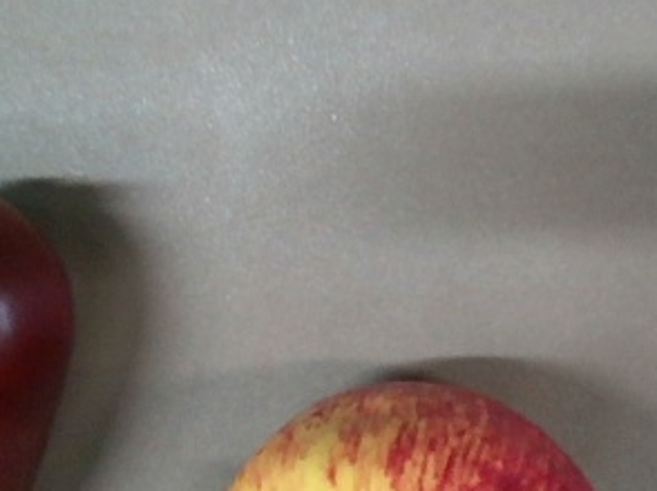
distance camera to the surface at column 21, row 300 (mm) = 161
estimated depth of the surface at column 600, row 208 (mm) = 169
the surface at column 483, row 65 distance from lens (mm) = 171
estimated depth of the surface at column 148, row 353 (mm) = 196
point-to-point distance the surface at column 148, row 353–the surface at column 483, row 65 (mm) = 95
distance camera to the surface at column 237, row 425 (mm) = 194
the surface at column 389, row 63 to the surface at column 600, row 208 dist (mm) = 51
